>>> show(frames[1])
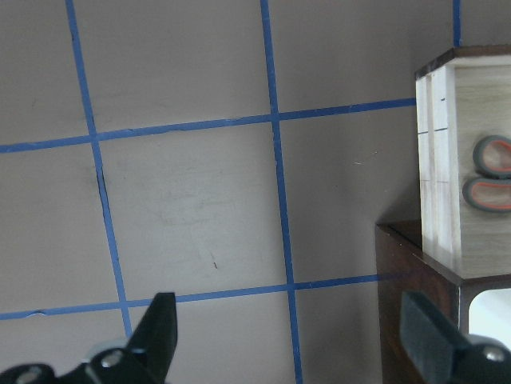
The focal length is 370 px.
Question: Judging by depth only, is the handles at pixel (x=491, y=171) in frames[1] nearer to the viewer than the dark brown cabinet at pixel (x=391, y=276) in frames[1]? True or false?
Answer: true

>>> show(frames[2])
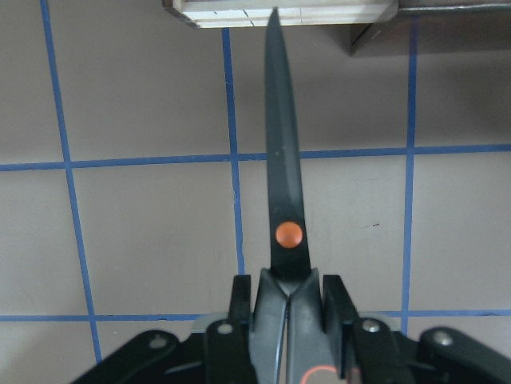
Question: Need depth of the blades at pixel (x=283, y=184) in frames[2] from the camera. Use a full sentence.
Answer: From where the picture was taken, the blades at pixel (x=283, y=184) in frames[2] is about 5.7 inches away.

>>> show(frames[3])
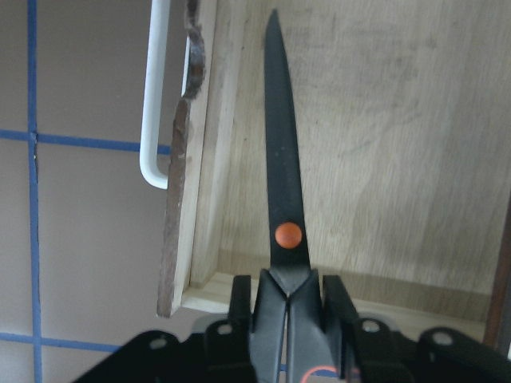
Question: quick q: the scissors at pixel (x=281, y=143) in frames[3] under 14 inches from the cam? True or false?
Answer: true

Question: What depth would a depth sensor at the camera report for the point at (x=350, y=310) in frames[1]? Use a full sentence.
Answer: From where the picture was taken, the point at (x=350, y=310) in frames[1] is about 20.6 inches away.

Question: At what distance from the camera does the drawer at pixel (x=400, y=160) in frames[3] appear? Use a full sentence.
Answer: From the look of it, the drawer at pixel (x=400, y=160) in frames[3] is 10.4 inches from the camera.

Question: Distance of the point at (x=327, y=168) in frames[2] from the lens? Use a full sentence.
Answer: The range from the camera to the point at (x=327, y=168) in frames[2] is 19.9 inches.

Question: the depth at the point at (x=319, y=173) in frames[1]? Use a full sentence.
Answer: The estimated depth of the point at (x=319, y=173) in frames[1] from the camera is 19.5 inches.

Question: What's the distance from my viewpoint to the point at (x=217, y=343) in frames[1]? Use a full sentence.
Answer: The range from the camera to the point at (x=217, y=343) in frames[1] is 20.9 inches.

